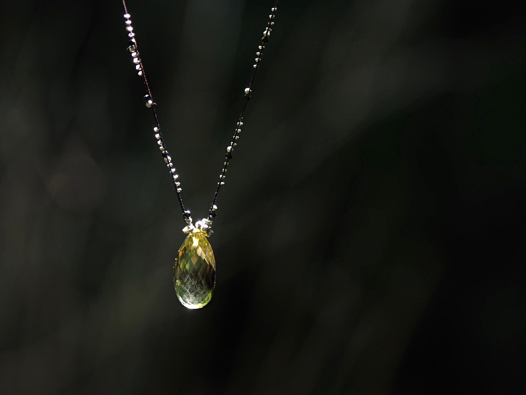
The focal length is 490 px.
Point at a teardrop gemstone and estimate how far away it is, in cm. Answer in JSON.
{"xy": [194, 271], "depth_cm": 11.6}
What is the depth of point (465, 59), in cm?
15.8
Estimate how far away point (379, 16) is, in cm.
15.8
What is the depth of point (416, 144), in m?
0.163
